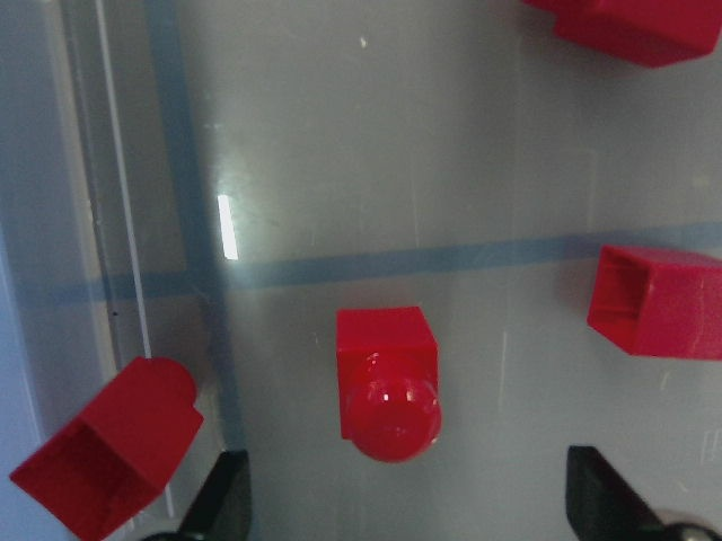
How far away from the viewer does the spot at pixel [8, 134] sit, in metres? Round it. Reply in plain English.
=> From where the picture was taken, the spot at pixel [8, 134] is about 0.16 m away.
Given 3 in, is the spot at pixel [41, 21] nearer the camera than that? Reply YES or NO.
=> NO.
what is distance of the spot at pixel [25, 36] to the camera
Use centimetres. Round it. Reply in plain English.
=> The camera is separated from the spot at pixel [25, 36] by 16 cm.
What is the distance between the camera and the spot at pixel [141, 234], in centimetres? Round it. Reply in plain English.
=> The camera sees the spot at pixel [141, 234] at a depth of 19 cm.
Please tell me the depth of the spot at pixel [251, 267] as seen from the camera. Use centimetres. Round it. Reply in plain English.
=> The distance from the camera to the spot at pixel [251, 267] is 19 cm.
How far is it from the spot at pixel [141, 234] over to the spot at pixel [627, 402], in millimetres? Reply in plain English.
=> The spot at pixel [627, 402] lies at a distance from the spot at pixel [141, 234] of about 200 mm.
